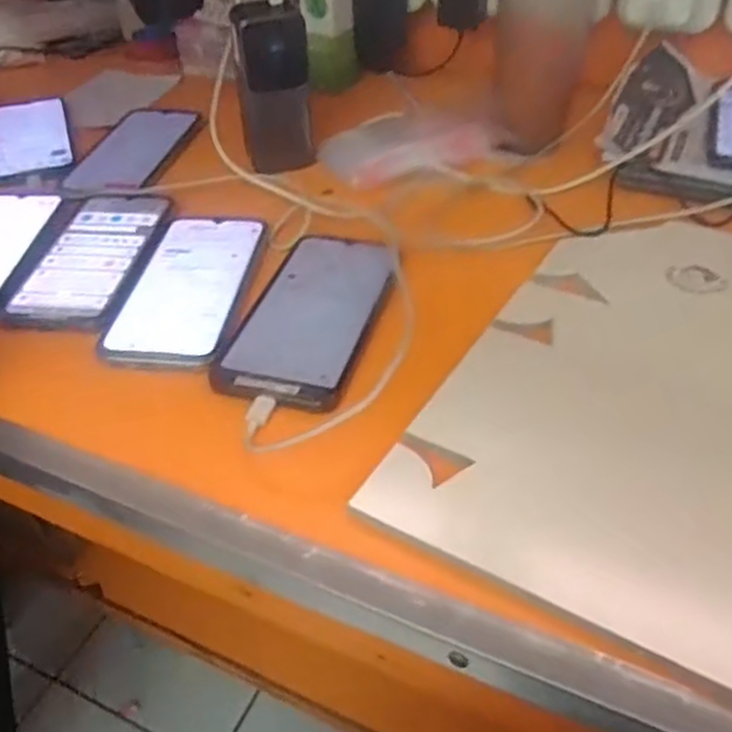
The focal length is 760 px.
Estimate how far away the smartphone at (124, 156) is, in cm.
71.0
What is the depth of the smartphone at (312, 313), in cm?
49.3
